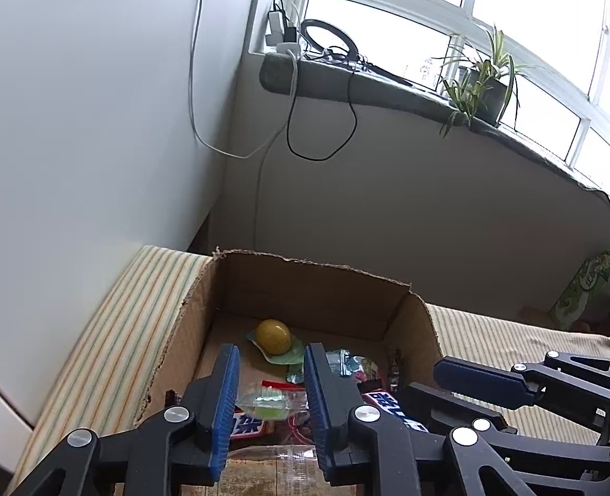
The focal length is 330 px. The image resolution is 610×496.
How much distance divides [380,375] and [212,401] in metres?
0.199

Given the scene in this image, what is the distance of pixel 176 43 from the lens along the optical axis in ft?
0.879

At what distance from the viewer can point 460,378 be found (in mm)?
142

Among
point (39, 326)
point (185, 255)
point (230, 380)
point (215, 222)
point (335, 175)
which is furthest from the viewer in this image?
point (215, 222)

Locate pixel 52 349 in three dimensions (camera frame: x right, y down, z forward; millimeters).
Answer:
(-178, 70, 171)

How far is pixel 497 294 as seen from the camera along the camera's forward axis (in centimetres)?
82.7

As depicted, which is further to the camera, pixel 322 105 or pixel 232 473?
pixel 322 105

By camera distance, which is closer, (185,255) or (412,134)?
(185,255)

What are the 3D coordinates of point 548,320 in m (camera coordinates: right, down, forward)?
(0.842, 0.226, 0.861)

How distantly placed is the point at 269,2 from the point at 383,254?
25.81 inches

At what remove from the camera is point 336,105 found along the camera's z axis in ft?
1.943

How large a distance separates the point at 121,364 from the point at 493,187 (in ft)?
2.525

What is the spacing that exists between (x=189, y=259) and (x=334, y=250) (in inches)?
18.87

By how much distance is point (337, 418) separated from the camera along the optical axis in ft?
0.246

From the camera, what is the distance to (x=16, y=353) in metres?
0.129

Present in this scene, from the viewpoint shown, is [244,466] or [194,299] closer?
[244,466]

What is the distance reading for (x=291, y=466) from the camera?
119mm

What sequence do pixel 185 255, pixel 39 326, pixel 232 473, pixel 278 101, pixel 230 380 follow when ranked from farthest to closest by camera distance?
pixel 278 101 > pixel 185 255 > pixel 39 326 > pixel 232 473 > pixel 230 380

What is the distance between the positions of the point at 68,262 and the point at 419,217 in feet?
2.224

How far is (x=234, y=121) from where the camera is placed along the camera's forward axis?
608mm

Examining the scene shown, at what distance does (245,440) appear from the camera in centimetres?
15.9

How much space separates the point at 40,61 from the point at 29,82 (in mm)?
14

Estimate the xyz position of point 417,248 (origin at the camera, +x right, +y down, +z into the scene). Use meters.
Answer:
(0.270, -0.002, 0.747)
